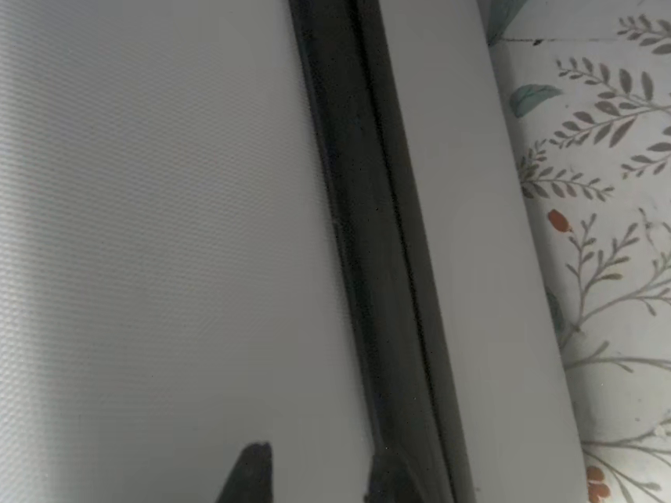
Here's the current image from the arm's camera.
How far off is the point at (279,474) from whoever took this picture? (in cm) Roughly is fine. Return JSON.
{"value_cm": 11}
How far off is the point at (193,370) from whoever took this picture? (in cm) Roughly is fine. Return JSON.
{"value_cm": 10}
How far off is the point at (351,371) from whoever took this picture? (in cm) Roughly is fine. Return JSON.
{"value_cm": 13}
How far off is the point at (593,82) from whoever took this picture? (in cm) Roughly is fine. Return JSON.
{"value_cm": 19}
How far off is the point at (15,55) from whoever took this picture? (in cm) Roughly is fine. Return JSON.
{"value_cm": 9}
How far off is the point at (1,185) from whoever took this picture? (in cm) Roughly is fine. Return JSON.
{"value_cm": 9}
